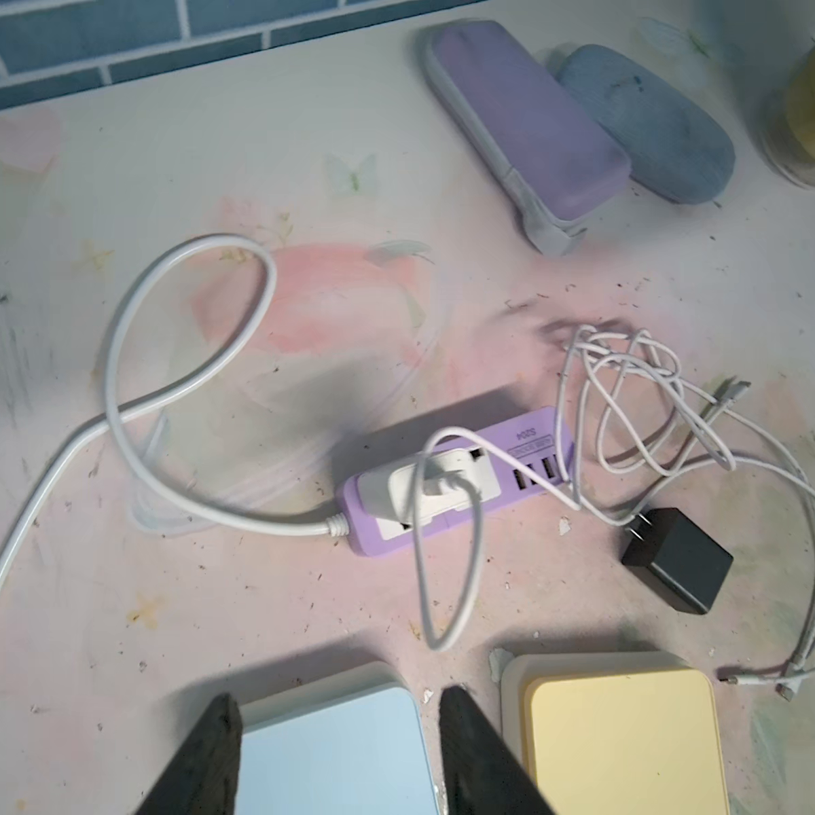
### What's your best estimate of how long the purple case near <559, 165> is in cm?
The length of the purple case near <559, 165> is about 17.0 centimeters.

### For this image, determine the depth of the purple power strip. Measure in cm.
The purple power strip appears at a camera distance of 29.7 centimeters.

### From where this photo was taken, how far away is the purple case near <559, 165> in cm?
The estimated depth of the purple case near <559, 165> from the camera is 31.8 centimeters.

